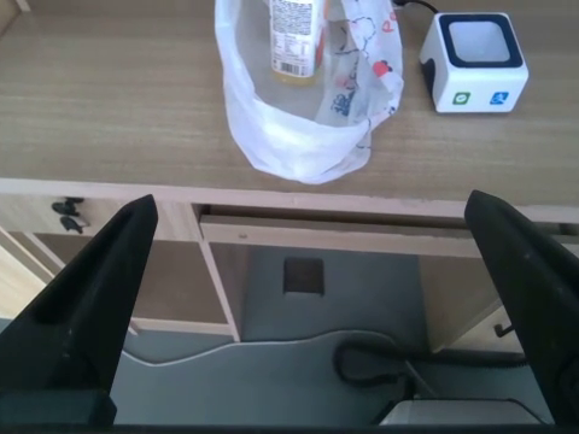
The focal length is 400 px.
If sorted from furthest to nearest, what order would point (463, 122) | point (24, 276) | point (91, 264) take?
point (24, 276) > point (463, 122) > point (91, 264)

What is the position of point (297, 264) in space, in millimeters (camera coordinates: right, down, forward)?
(18, 138, 1154)

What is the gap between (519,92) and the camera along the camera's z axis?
46.6cm

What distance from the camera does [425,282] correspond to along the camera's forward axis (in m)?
1.10

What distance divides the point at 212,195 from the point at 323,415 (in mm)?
728

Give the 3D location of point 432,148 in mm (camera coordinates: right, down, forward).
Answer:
(158, -75, 458)

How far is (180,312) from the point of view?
940 millimetres

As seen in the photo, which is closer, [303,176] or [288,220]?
[303,176]

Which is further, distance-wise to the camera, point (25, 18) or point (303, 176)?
point (25, 18)

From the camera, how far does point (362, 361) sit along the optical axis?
1.01 m

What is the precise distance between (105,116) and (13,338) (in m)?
0.46

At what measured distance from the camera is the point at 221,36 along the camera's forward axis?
0.39 metres

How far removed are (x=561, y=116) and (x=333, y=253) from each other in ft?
2.49

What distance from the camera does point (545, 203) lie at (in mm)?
422

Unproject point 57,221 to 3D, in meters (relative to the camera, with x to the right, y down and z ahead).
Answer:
(-0.302, 0.006, 0.507)

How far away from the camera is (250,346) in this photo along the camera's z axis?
3.358 feet

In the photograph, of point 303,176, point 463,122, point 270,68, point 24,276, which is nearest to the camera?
point 303,176

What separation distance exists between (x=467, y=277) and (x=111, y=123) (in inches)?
28.24

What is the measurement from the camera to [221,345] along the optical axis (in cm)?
102.3

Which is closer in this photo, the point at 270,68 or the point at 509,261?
the point at 509,261

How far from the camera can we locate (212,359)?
3.288 ft

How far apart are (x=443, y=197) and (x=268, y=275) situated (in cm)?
77.0

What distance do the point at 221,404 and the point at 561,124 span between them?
86.5 cm
